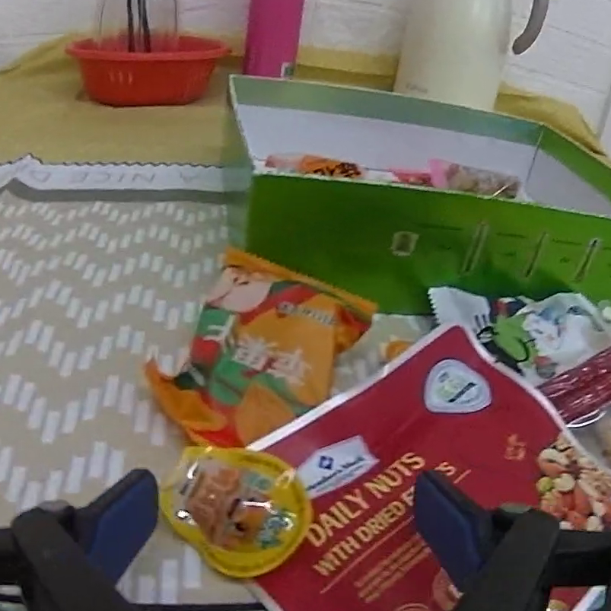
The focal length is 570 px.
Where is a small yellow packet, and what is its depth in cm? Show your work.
Position in the image: (237, 504)
Endpoints: (184, 451), (290, 555)
Apparent size = sqrt((290 - 184)**2 + (555 - 451)**2) = 148 px
Physical size ~ 4.5 cm
Depth = focal length * physical size / apparent size = 570 * 4.5 / 148 = 17.3 cm
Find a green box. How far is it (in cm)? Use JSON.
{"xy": [588, 233], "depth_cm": 27.0}
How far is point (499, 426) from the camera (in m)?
0.197
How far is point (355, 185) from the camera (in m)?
0.237
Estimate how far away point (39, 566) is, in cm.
7.4
